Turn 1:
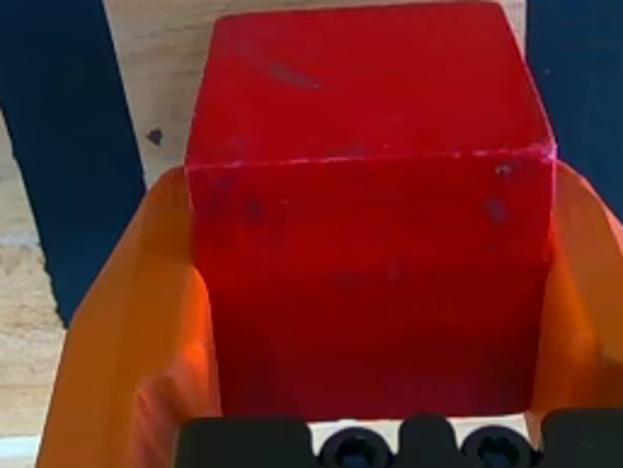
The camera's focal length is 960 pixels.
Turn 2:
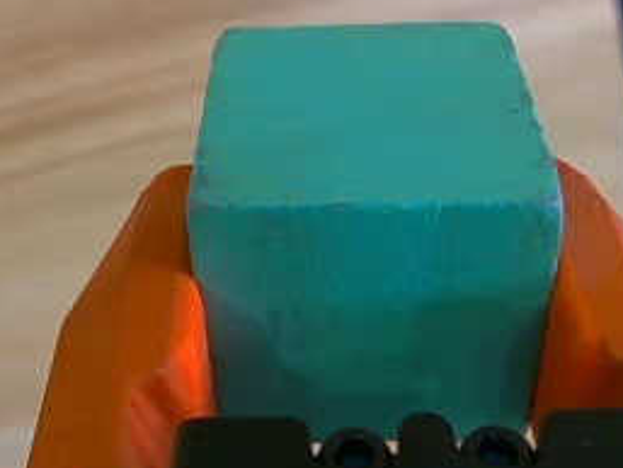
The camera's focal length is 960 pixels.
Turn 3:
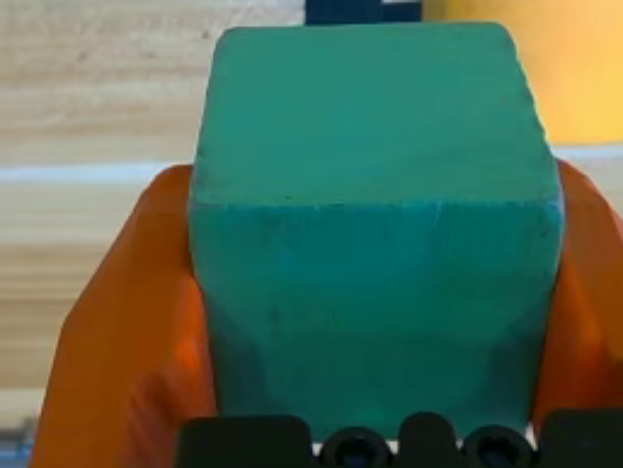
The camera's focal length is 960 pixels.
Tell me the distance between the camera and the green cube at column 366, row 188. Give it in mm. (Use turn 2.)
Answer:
106mm, roughly.
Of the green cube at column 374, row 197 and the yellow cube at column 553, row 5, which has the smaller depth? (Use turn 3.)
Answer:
The closer one is the green cube.
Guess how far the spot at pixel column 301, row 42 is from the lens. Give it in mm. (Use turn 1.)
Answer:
Maybe 124mm.
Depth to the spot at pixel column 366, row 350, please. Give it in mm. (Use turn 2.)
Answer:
That's 117mm.
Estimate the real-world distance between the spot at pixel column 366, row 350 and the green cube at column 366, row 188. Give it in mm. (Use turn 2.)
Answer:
22mm
